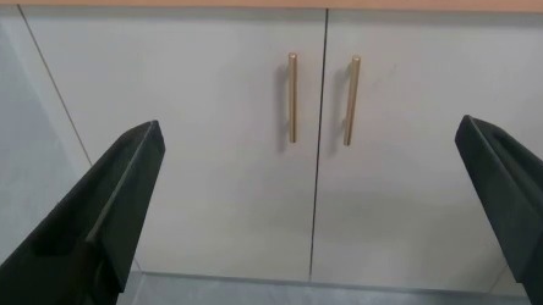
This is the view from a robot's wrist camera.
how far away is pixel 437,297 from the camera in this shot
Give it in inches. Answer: 37.0
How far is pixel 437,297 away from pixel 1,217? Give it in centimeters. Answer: 89.9
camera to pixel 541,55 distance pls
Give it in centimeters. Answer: 45.9
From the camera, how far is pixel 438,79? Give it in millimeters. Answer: 497
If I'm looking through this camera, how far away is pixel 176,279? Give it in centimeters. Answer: 100.5
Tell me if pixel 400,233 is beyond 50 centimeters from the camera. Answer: yep
